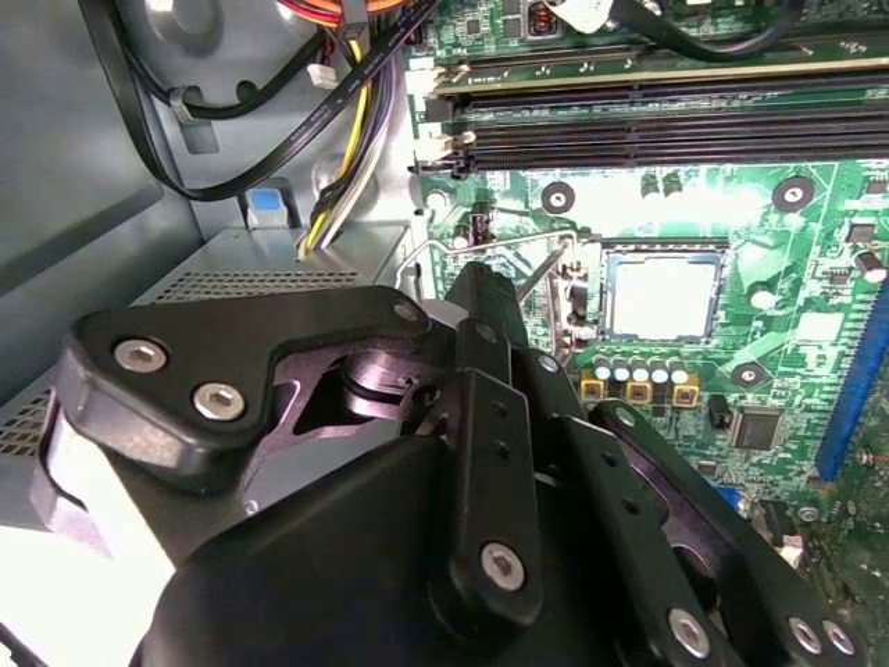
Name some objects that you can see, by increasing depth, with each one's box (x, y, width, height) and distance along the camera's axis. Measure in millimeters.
- black cable: [79, 0, 361, 201], 133 mm
- black cable: [610, 0, 196, 63], 138 mm
- green computer motherboard: [406, 0, 483, 660], 189 mm
- black cable: [121, 31, 204, 90], 189 mm
- multicolored wire bundle: [278, 0, 126, 257], 195 mm

